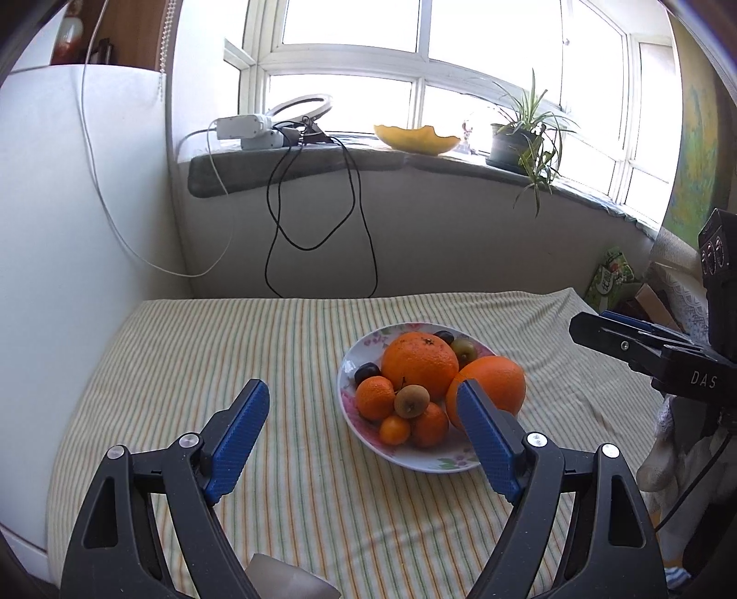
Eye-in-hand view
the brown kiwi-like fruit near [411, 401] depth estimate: 20.1 centimetres
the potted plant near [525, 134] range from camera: 44.3 centimetres
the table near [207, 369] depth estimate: 27.4 centimetres
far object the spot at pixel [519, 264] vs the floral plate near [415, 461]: The spot at pixel [519, 264]
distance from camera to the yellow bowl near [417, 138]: 45.3 centimetres
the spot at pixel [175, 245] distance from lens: 47.9 centimetres
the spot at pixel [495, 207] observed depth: 54.1 centimetres
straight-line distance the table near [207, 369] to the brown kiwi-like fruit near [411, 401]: 22.1 centimetres
